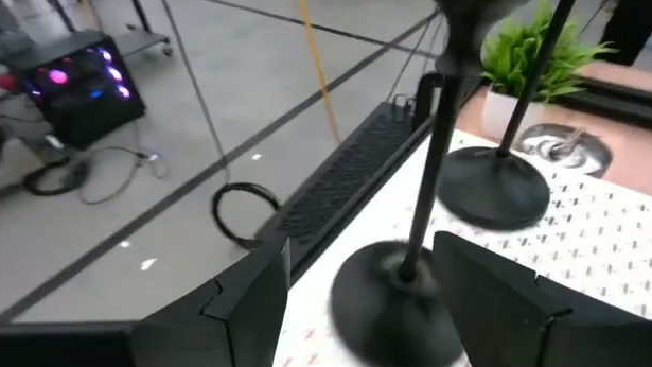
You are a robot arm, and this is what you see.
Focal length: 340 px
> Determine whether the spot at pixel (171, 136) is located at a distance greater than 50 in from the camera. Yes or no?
Yes.
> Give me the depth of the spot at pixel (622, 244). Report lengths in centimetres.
Around 18.5 cm.
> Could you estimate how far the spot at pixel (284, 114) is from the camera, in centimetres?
Roughly 206.0 cm from the viewpoint.
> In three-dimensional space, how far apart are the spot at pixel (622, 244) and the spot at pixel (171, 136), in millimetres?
Close to 2095 mm.
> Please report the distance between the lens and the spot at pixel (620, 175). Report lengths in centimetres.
I'd estimate 40.9 cm.
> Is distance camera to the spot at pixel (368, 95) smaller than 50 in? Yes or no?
No.
